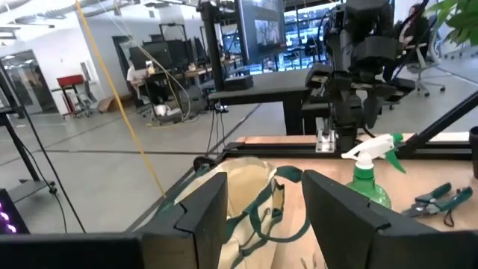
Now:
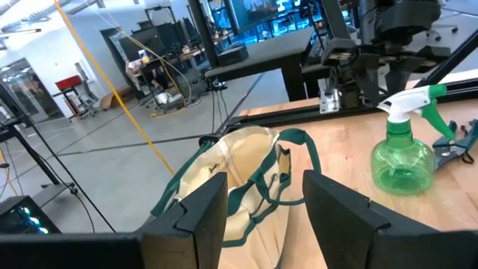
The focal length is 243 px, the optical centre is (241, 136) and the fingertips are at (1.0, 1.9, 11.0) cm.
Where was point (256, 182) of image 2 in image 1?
[250, 214]
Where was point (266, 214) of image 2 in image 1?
[255, 247]
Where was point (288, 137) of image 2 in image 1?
[285, 174]
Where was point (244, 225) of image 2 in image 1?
[233, 256]
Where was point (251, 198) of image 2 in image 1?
[243, 230]
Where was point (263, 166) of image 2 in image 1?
[258, 199]
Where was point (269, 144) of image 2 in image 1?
[266, 178]
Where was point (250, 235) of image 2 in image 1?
[238, 266]
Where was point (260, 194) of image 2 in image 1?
[252, 227]
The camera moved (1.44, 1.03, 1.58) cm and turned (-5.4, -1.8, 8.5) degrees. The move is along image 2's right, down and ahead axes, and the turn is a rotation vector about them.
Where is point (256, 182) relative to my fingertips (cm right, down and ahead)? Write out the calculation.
Same point in image 1: (250, 214)
Lens distortion: small
With the camera's turn undone = (250, 214) rotated by (5.4, 1.8, -8.5) degrees = (267, 187)
Disparity in x = 267 - 256 = 11 px
Pixels from centre = 267 - 241 = 26 px
Depth = (focal length * move right - pixels from centre * move ahead) / disparity = (243 * 1.44 - 26 * 1.58) / 11 = (349.92 - 41.08) / 11 = 308.84 / 11 = 28.1 cm
Right of the camera = (x - centre x) * depth / focal length = (256 - 241) * 28.1 / 243 = 1.7 cm
Down from the camera = (y - centre y) * depth / focal length = (182 - 136) * 28.1 / 243 = 5.3 cm
From the fingertips = (right, down, depth) - fingertips = (1.7, 5.3, 28.1) - (1.0, 1.9, 11.0) = (0.7, 3.4, 17.1) cm
Between the fingers? no
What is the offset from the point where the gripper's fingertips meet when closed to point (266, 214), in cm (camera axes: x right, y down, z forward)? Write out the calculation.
Same point in image 1: (255, 247)
Lens distortion: small
With the camera's turn undone = (255, 247) rotated by (5.4, 1.8, -8.5) degrees = (276, 217)
Disparity in x = 276 - 266 = 10 px
Pixels from centre = 276 - 241 = 35 px
Depth = (focal length * move right - pixels from centre * move ahead) / disparity = (243 * 1.44 - 35 * 1.58) / 10 = (349.92 - 55.3) / 10 = 294.62 / 10 = 29.5 cm
Right of the camera = (x - centre x) * depth / focal length = (266 - 241) * 29.5 / 243 = 3.0 cm
Down from the camera = (y - centre y) * depth / focal length = (214 - 136) * 29.5 / 243 = 9.5 cm
From the fingertips = (right, down, depth) - fingertips = (3.0, 9.5, 29.5) - (1.0, 1.9, 11.0) = (2.0, 7.6, 18.5) cm
Between the fingers? no
